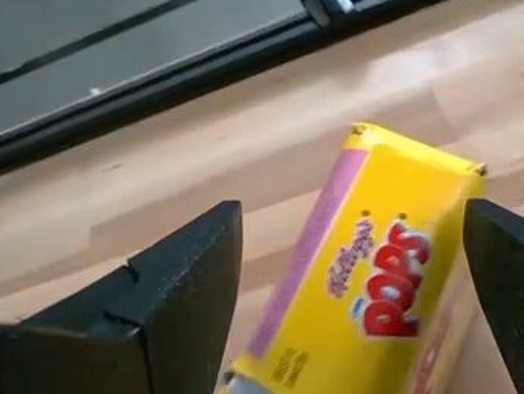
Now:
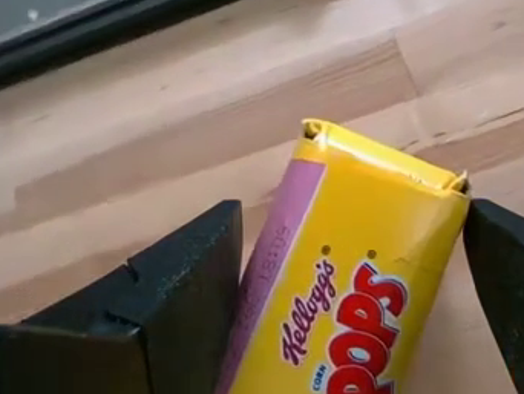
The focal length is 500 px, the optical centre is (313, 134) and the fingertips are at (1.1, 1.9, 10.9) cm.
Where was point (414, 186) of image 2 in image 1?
[440, 168]
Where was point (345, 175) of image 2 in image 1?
[384, 159]
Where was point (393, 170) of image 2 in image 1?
[423, 158]
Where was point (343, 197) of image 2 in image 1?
[382, 174]
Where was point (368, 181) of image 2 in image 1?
[403, 163]
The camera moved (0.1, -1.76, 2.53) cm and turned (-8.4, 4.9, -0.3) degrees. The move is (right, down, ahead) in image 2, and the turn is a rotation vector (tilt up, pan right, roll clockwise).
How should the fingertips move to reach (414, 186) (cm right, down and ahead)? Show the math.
In image 1: (440, 168)
Lens distortion: small
Without the rotation = (440, 168) rotated by (8.4, -4.9, 0.3) degrees = (395, 95)
Parallax in y = 95 - 186 = -91 px
Pixels from centre = 95 - 134 = -39 px
Depth = (focal length * move down - pixels from centre * move ahead) / parallax = (500 * (-1.76) - (-39) * 2.53) / (-91) = (-880 - (-98.67)) / (-91) = -781.33 / (-91) = 8.6 cm
Right of the camera = (x - centre x) * depth / focal length = (414 - 313) * 8.6 / 500 = 1.7 cm
Down from the camera = (y - centre y) * depth / focal length = (186 - 134) * 8.6 / 500 = 0.9 cm
From the fingertips = (right, down, depth) - fingertips = (1.7, 0.9, 8.6) - (1.1, 1.9, 10.9) = (0.6, -1.0, -2.3) cm
Between the fingers? maybe
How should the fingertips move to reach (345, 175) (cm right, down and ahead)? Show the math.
In image 1: (384, 159)
Lens distortion: small
Without the rotation = (384, 159) rotated by (8.4, -4.9, 0.3) degrees = (341, 86)
Parallax in y = 86 - 175 = -89 px
Pixels from centre = 86 - 134 = -48 px
Depth = (focal length * move down - pixels from centre * move ahead) / parallax = (500 * (-1.76) - (-48) * 2.53) / (-89) = (-880 - (-121.44)) / (-89) = -758.56 / (-89) = 8.5 cm
Right of the camera = (x - centre x) * depth / focal length = (345 - 313) * 8.5 / 500 = 0.5 cm
Down from the camera = (y - centre y) * depth / focal length = (175 - 134) * 8.5 / 500 = 0.7 cm
From the fingertips = (right, down, depth) - fingertips = (0.5, 0.7, 8.5) - (1.1, 1.9, 10.9) = (-0.6, -1.2, -2.4) cm
Between the fingers? no
